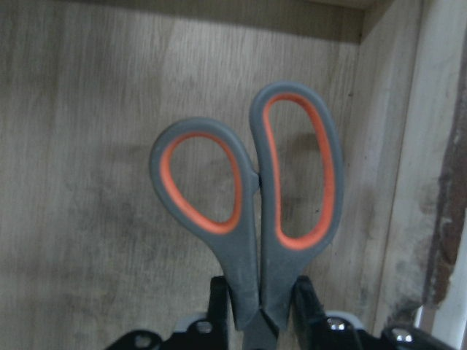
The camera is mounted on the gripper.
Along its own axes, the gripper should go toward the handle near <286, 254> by 0 in to the right and 1 in up.
